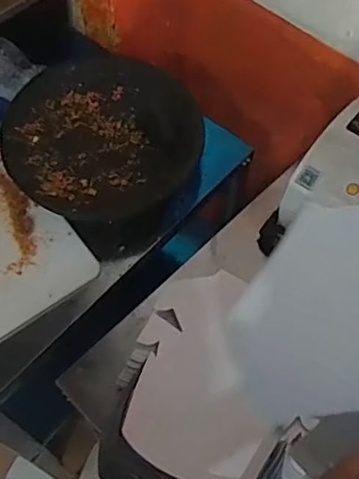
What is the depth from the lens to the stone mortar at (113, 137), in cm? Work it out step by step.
Edges: (0, 137), (203, 137)
Real span across the view ≈ 36.1 cm
Apparent span = 203 − 0 = 203 px
Focal length ≈ 550 px
Distance from the camera = focal length × real span / apparent span = 550 × 36.1 / 203 = 97.8 cm
